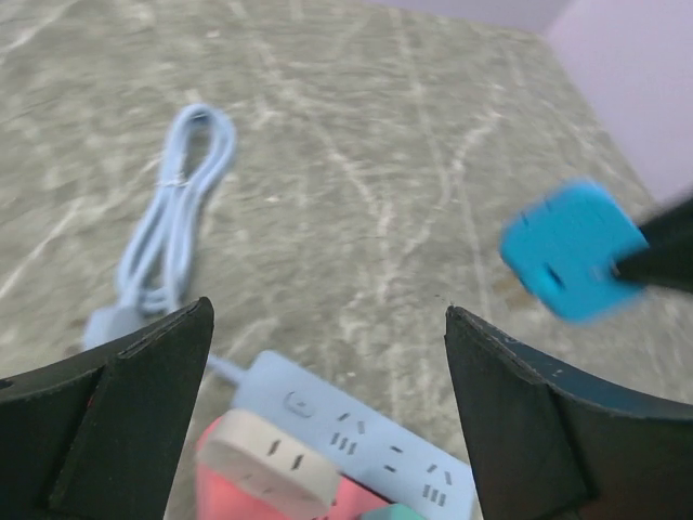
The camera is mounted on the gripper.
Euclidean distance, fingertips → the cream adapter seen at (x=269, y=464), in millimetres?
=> 82 millimetres
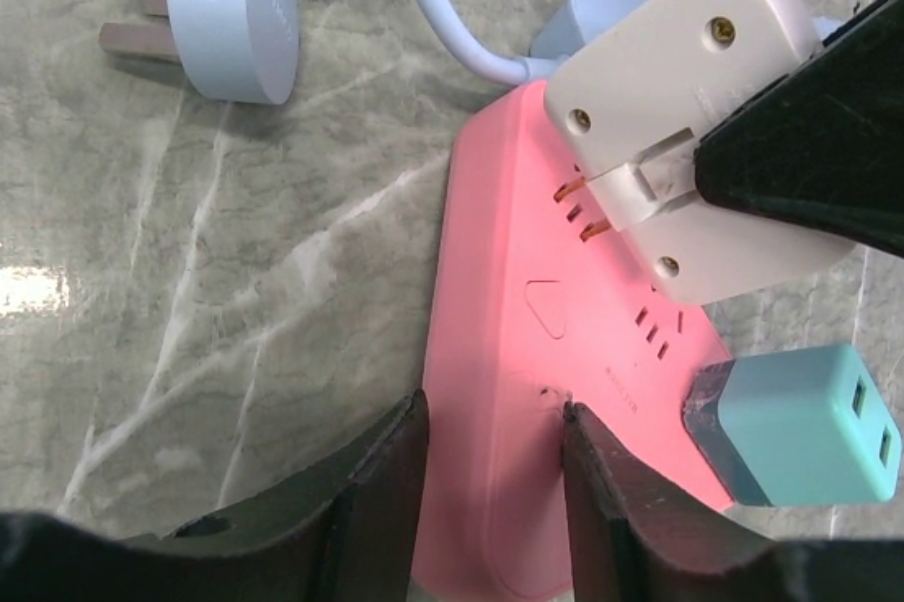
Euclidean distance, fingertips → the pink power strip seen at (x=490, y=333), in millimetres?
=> 19 millimetres
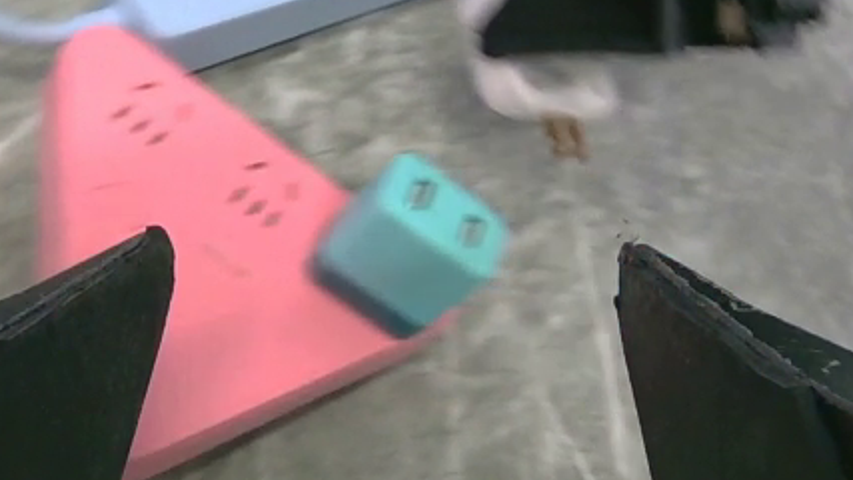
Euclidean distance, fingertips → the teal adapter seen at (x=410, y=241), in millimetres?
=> 66 millimetres
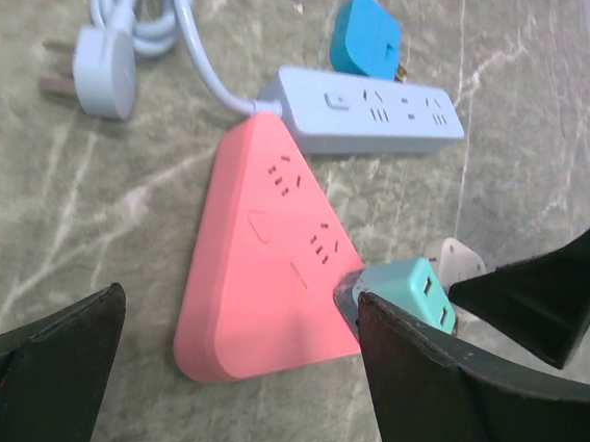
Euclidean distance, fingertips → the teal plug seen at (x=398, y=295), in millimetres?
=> 81 millimetres
